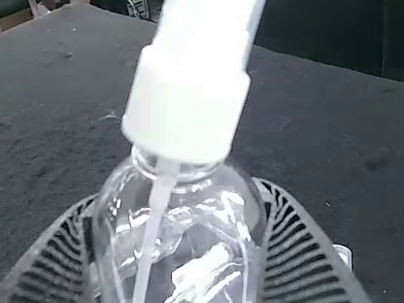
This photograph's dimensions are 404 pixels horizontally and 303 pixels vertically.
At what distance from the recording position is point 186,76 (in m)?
0.091

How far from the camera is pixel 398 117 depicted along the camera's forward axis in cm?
38.0

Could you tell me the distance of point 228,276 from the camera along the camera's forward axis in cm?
11.1

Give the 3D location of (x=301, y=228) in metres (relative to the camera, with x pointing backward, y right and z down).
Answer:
(-0.108, 0.024, 0.019)

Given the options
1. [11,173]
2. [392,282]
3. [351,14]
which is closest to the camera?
[392,282]

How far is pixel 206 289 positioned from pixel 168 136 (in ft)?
0.132

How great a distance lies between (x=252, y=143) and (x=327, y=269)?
10.98 inches

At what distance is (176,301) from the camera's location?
0.357 ft

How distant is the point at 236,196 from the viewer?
11.2cm

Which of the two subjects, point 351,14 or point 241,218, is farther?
point 351,14

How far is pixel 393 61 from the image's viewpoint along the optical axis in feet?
2.224

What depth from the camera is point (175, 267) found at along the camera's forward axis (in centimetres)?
10.8

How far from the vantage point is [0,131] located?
0.423m

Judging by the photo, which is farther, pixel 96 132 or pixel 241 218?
pixel 96 132

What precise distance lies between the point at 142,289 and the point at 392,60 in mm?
672

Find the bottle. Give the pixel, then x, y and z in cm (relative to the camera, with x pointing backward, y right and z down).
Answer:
(183, 266), at (-10.8, -0.5, 2.8)

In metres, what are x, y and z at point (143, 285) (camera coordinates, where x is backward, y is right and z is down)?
(-0.107, -0.014, 0.032)

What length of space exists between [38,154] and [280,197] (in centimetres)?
32.1
